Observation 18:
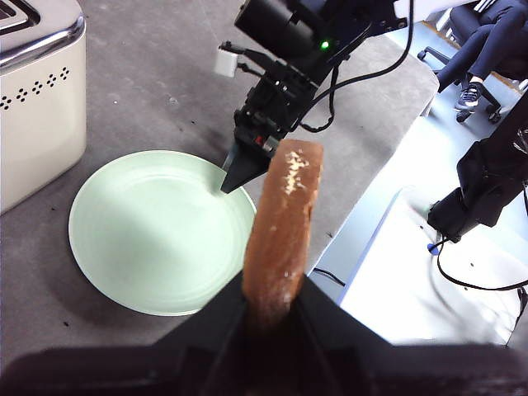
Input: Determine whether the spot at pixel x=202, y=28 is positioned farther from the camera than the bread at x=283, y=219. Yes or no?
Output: Yes
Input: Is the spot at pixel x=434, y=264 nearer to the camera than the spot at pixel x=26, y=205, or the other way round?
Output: The spot at pixel x=26, y=205 is closer to the camera.
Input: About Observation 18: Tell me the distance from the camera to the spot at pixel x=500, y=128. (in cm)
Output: About 47.6 centimetres from the camera.
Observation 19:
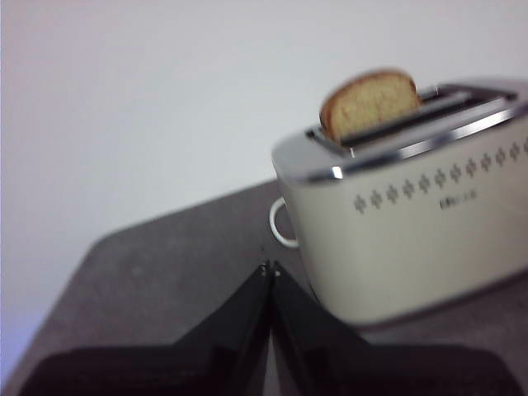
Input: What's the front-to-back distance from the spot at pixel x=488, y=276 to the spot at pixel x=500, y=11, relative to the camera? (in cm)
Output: I'd say 42.4 centimetres.
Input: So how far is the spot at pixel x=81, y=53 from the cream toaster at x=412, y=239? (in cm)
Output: I get 66.4 centimetres.
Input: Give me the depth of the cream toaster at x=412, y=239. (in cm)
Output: Around 31.9 centimetres.
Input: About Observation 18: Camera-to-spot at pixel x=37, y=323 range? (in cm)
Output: Roughly 33.2 centimetres.
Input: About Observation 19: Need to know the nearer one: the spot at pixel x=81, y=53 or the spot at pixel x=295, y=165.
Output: Going with the spot at pixel x=295, y=165.
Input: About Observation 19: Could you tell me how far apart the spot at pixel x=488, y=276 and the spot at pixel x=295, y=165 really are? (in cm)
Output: The distance is about 21.0 centimetres.
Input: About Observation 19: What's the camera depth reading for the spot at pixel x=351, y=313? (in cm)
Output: Maybe 35.5 centimetres.
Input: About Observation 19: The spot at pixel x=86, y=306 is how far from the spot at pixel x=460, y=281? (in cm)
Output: Roughly 51.0 centimetres in a straight line.
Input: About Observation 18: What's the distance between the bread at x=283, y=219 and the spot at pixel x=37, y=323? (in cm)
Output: Best guess: 33.1 centimetres.
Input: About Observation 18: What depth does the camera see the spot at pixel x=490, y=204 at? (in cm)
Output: Looks like 49.7 centimetres.
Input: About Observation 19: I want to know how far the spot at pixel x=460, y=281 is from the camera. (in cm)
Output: The depth is 34.8 centimetres.
